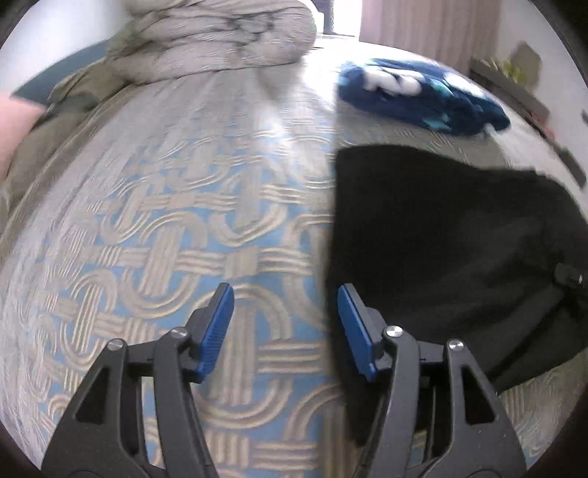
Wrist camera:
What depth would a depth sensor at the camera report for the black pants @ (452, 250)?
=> ~12.8 cm
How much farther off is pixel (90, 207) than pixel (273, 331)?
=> ~6.5 cm
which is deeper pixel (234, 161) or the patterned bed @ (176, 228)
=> Pixel (234, 161)
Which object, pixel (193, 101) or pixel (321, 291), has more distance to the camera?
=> Pixel (193, 101)
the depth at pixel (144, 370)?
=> ~6.1 cm
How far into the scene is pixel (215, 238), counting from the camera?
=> ~15.7 cm
